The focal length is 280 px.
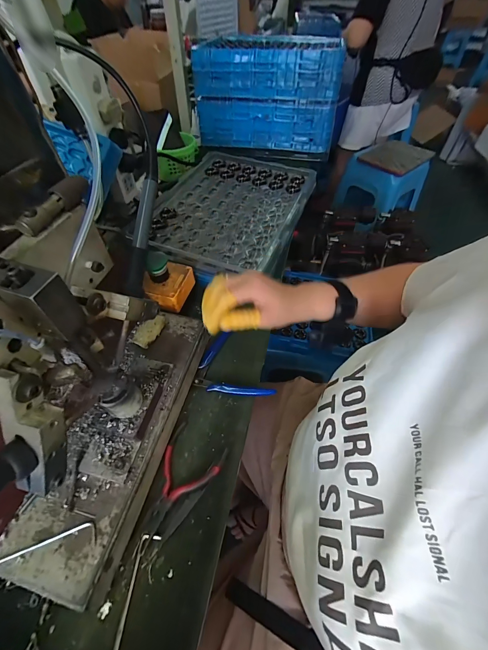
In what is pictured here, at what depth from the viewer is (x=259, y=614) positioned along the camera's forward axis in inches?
14.97

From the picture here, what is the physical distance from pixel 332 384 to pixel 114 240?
0.309 metres

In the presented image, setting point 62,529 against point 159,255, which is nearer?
point 62,529

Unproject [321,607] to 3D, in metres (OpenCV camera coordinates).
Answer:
(0.061, 0.224, 0.231)

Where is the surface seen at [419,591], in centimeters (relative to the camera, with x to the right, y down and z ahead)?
(11.0, 16.8, 18.5)

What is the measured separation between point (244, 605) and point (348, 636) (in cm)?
25.6

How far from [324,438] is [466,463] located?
0.126 metres

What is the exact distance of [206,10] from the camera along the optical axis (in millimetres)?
1581

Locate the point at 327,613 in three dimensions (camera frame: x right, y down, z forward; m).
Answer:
(0.064, 0.222, 0.224)

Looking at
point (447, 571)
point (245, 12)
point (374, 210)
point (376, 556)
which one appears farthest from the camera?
point (245, 12)

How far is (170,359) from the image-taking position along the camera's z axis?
0.349 metres

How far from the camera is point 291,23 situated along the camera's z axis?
5.826ft

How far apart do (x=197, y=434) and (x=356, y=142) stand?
5.818ft

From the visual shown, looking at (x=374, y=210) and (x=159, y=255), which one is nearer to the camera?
(x=159, y=255)

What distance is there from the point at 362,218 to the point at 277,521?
930 mm

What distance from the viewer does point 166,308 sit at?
415 mm

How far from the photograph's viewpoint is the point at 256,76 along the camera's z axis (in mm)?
665

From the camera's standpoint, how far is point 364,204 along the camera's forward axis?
1413 millimetres

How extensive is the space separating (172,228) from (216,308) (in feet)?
0.912

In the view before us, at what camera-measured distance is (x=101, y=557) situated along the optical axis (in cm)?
24.4

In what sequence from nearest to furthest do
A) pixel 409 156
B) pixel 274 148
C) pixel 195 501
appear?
pixel 195 501 < pixel 274 148 < pixel 409 156

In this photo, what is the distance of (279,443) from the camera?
50.3 centimetres

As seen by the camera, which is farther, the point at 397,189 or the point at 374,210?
the point at 397,189
